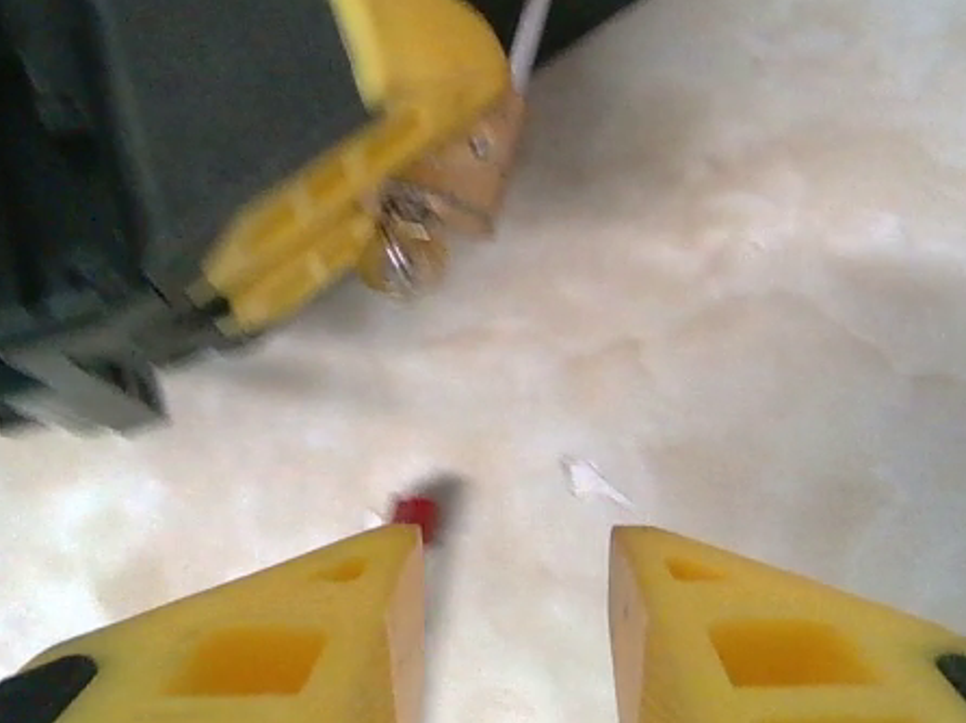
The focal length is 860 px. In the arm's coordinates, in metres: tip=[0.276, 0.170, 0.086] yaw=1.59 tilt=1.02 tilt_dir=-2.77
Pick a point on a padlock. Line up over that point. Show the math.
Padlock: pixel (473, 163)
Spot straight below the gripper: (722, 612)
Gap right in the picture: about -0.016 m
Gap up in the picture: about 0.065 m
Picture right, in the arm's axes = (cos(yaw), sin(yaw)) = (cos(1.59), sin(1.59)) = (-0.019, 1.000)
Picture up, in the arm's axes = (-sin(yaw), cos(yaw)) = (-1.000, -0.019)
Move = gap right * picture right + gap up * picture up = -0.016 * (-0.019, 1.000) + 0.065 * (-1.000, -0.019) = (-0.065, -0.017) m
Target = tip + move = (0.276, 0.170) + (-0.065, -0.017) = (0.211, 0.153) m
Distance to move = sqrt((-0.065)^2 + (-0.017)^2) = 0.067 m
Lined up already (within 0.02 m)? 0.067 >= 0.02, so no
